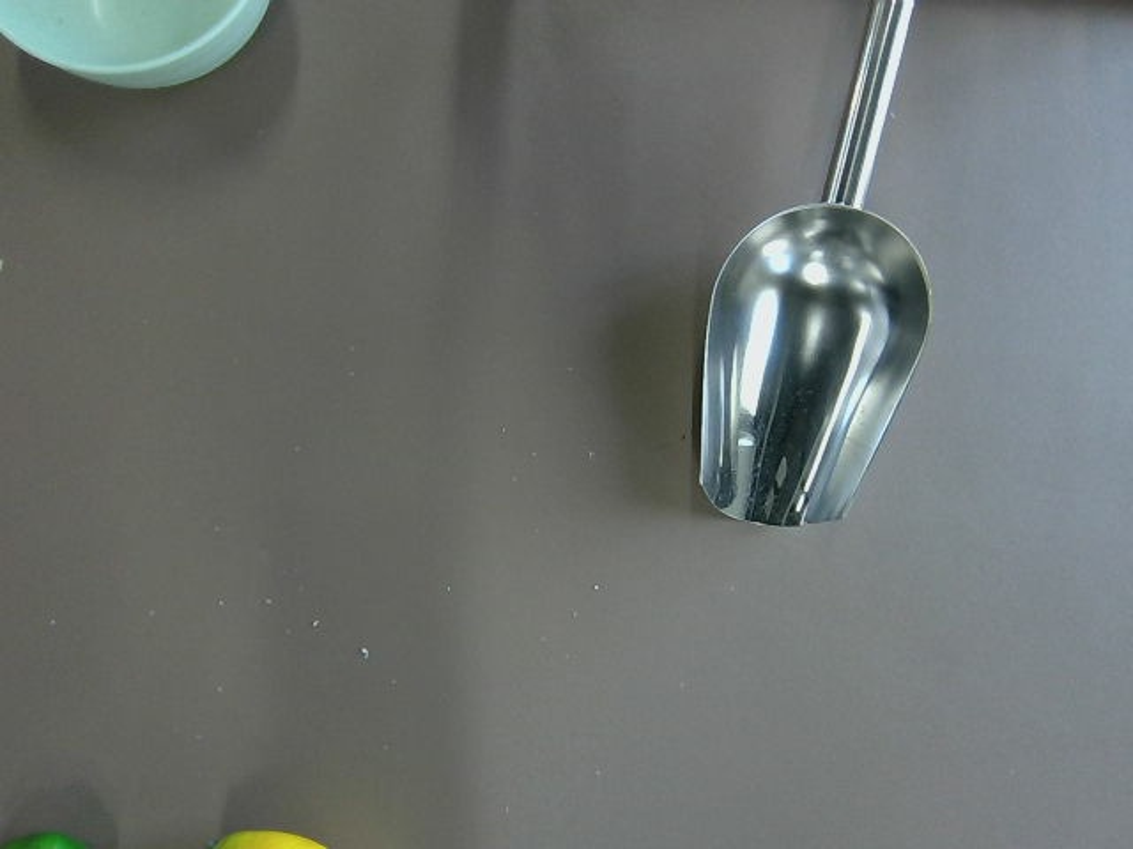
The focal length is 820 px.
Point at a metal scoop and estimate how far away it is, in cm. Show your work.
Pixel: (820, 296)
Endpoints: (735, 249), (926, 273)
Apparent size = sqrt((926 - 735)^2 + (273 - 249)^2) = 193 px
Real size: about 8.3 cm
Depth = focal length * real size / apparent size = 820 * 8.3 / 193 = 35.3 cm
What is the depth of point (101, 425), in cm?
39.0
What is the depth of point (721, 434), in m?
0.379
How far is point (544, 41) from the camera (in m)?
0.405
